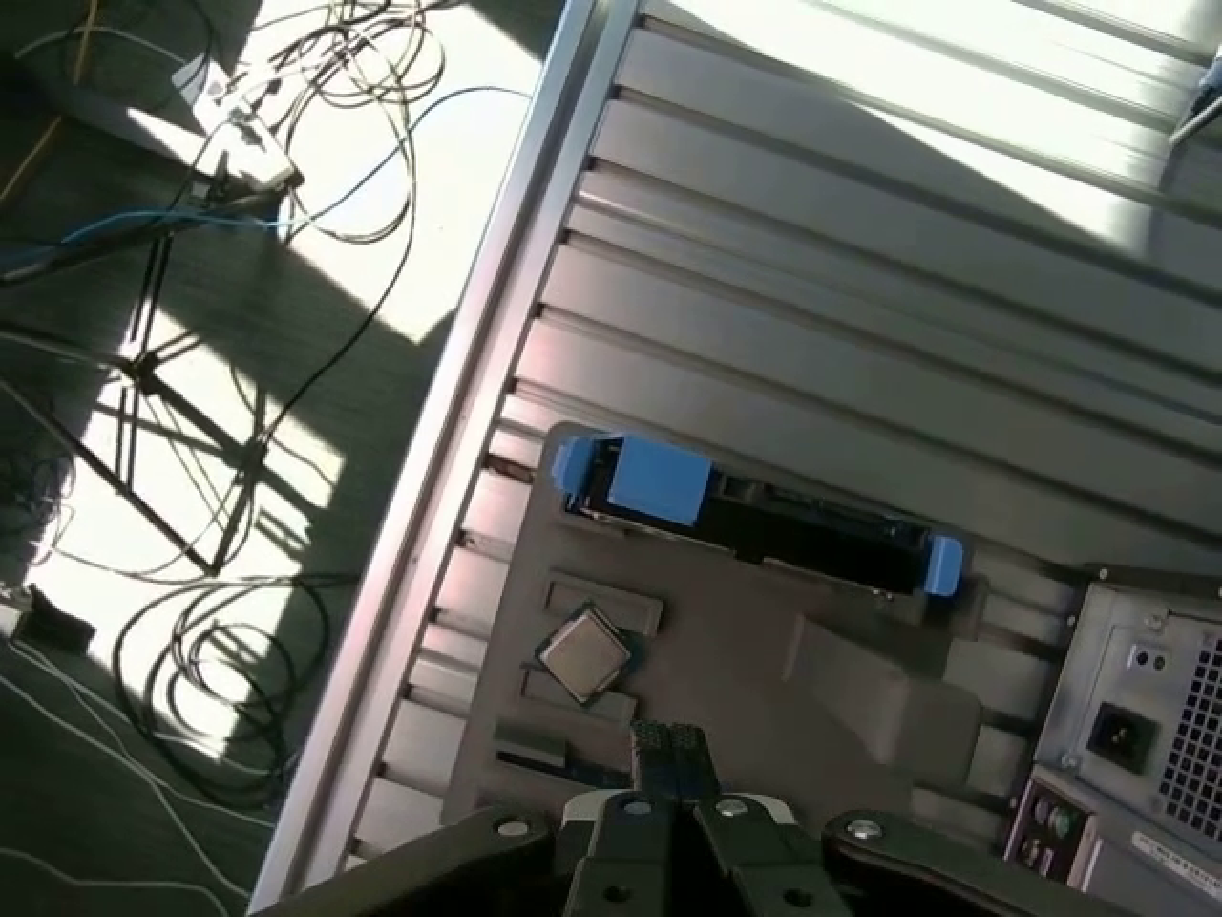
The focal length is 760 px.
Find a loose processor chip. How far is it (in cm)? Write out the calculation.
Location: (587, 656)
Endpoints: (558, 682), (615, 625)
Apparent size = sqrt((615 - 558)^2 + (682 - 625)^2) = 81 px
Real size: about 3.7 cm
Distance = focal length * real size / apparent size = 760 * 3.7 / 81 = 34.7 cm
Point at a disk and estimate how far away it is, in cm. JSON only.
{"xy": [764, 526], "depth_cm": 22.1}
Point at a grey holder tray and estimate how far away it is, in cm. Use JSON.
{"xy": [726, 633], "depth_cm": 36.6}
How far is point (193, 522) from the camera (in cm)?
121.0
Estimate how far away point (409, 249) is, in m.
1.233
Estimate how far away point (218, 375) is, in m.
1.216
